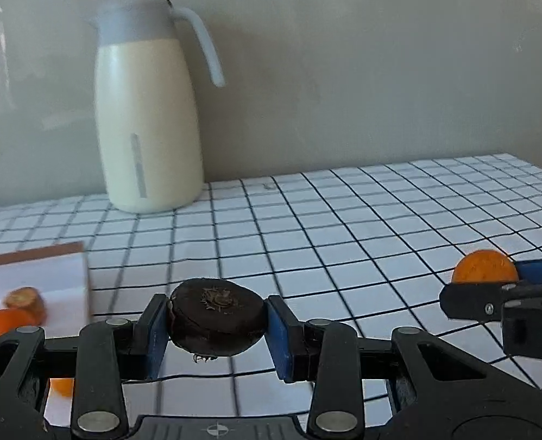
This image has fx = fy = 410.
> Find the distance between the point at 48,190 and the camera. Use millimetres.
572 millimetres
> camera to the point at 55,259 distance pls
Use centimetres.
31.7 centimetres
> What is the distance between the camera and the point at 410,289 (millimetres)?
326 millimetres
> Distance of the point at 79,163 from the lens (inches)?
22.4 inches
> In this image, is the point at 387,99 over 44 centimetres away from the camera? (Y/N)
Y
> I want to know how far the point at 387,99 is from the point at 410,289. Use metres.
0.393 metres
